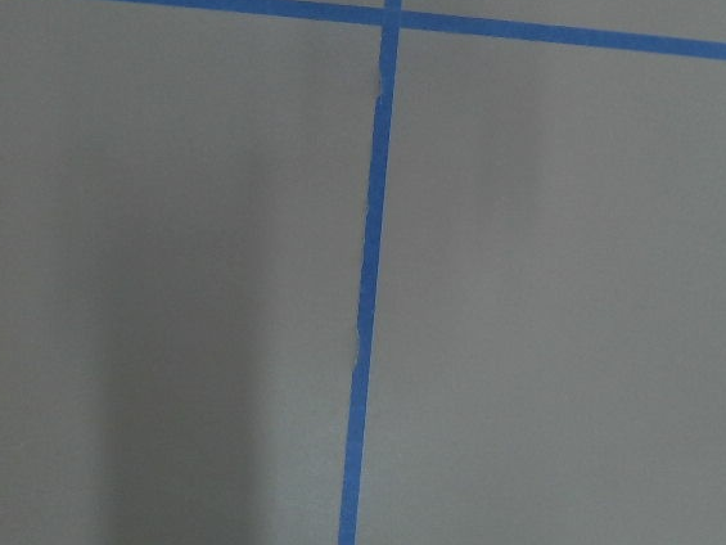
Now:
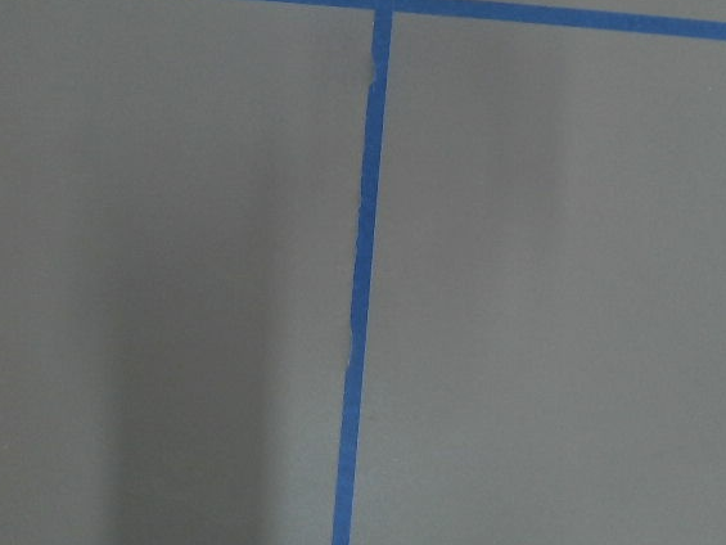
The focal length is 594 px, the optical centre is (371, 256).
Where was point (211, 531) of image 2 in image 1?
[222, 525]
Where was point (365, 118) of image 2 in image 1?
[372, 130]
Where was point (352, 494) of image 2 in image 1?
[358, 489]
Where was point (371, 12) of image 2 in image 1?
[379, 28]
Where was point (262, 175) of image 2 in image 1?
[274, 183]
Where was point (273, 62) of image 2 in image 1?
[284, 75]
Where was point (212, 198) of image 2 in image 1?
[225, 205]
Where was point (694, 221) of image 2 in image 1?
[684, 230]
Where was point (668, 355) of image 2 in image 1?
[659, 356]
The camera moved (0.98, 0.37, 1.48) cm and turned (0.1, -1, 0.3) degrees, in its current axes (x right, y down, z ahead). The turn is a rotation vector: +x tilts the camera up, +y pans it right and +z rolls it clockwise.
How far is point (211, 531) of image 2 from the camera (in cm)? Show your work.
Match in image 1: (222, 525)
Lens distortion: small
With the camera's turn undone = (222, 525) rotated by (-0.1, 1, -0.3) degrees = (234, 526)
Disparity in x = 234 − 211 = 23 px
Pixels from centre = 234 − 371 = -137 px
Depth = (focal length × move right − pixels from centre × move ahead) / disparity = (594 × 0.98 − (-137) × 1.48) / 23 = (582.12 − (-202.76)) / 23 = 784.88 / 23 = 34.1 cm
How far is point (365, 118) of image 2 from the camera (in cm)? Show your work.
Match in image 1: (372, 130)
Lens distortion: small
With the camera's turn undone = (372, 130) rotated by (-0.1, 1, -0.3) degrees = (382, 131)
Disparity in x = 382 − 365 = 17 px
Pixels from centre = 382 − 371 = 11 px
Depth = (focal length × move right − pixels from centre × move ahead) / disparity = (594 × 0.98 − 11 × 1.48) / 17 = (582.12 − 16.28) / 17 = 565.84 / 17 = 33.3 cm
